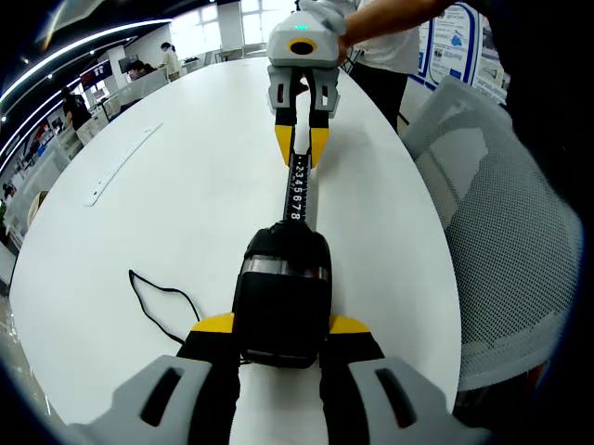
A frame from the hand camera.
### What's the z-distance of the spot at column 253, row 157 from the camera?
Roughly 27.4 cm.

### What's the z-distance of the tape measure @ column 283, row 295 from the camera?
Roughly 8.8 cm.

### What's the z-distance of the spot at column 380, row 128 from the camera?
Roughly 34.1 cm.

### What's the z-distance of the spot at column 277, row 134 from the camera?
Roughly 20.6 cm.

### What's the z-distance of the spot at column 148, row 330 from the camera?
Roughly 13.3 cm.

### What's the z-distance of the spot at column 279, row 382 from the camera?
Roughly 11.6 cm.

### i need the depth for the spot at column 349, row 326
Roughly 9.0 cm.

